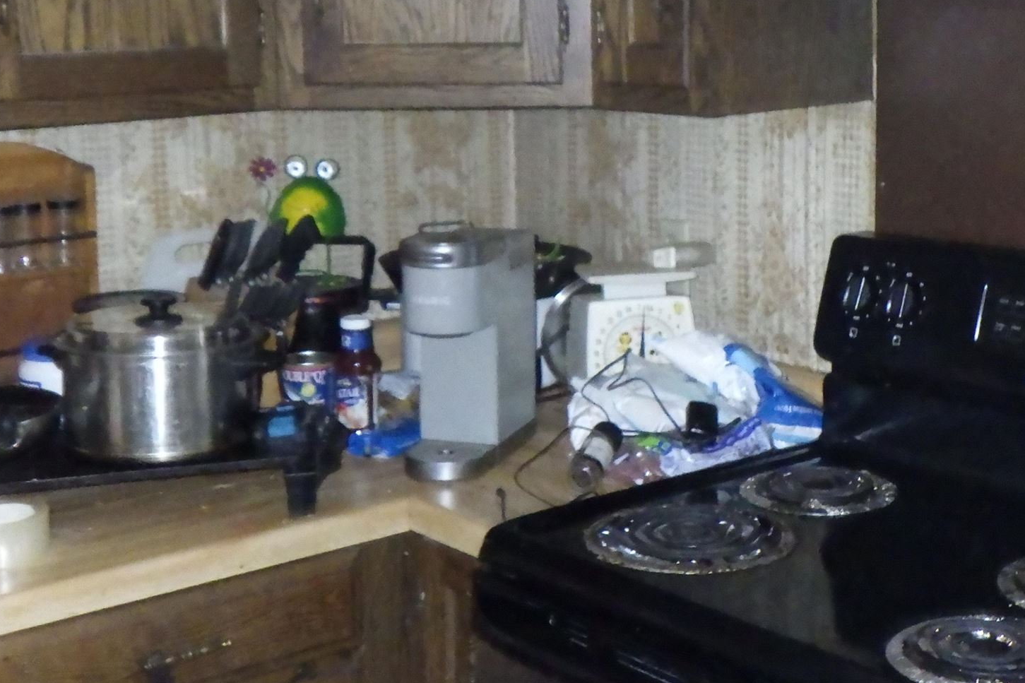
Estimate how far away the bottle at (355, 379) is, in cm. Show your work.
Opposite edges: (362, 313), (352, 431)
Physical span ~ 16.8 cm
Span in the image = sqrt((362 - 352)**2 + (431 - 313)**2) = 118 px
Focal length ~ 1750 px
Depth = focal length * physical span / span in the image = 1750 * 16.8 / 118 = 249.2 cm
